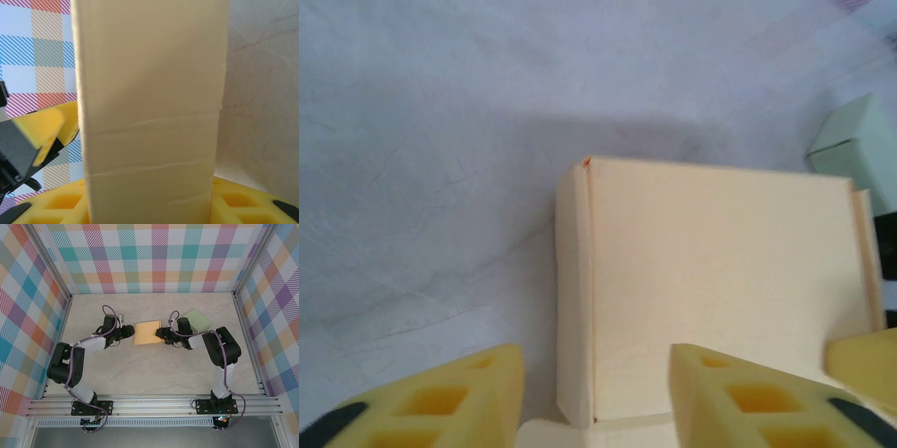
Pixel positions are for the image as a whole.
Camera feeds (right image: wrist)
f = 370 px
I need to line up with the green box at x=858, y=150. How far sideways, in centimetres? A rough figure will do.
Just about 23 centimetres to the right.
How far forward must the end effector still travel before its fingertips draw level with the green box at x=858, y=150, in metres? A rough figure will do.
Around 0.24 metres to go.
